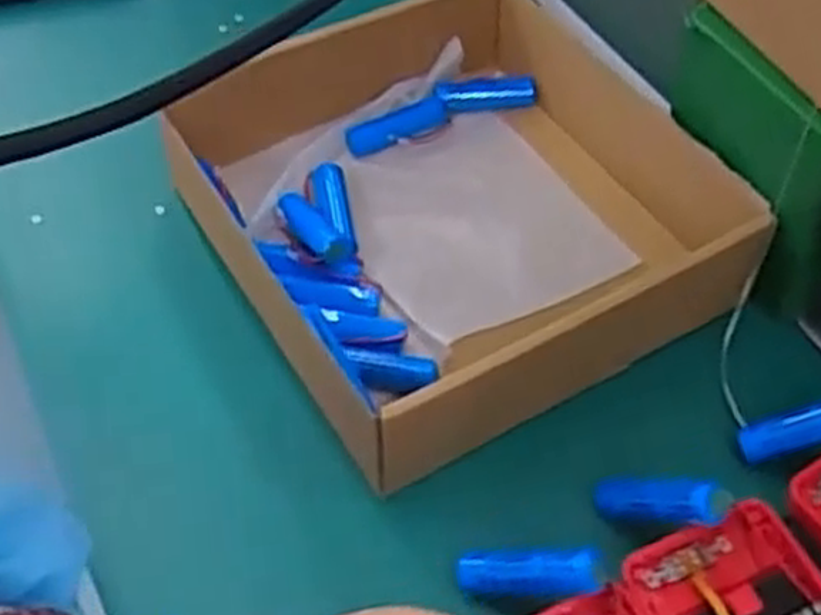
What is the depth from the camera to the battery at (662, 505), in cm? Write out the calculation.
Opposite edges: (593, 502), (731, 502)
True size parallel to the image plane ≈ 4.9 cm
Size in pixels = 731 - 593 = 138 px
Focal length ≈ 1080 px
Distance from the camera = focal length * true size / size in pixels = 1080 * 4.9 / 138 = 38.3 cm
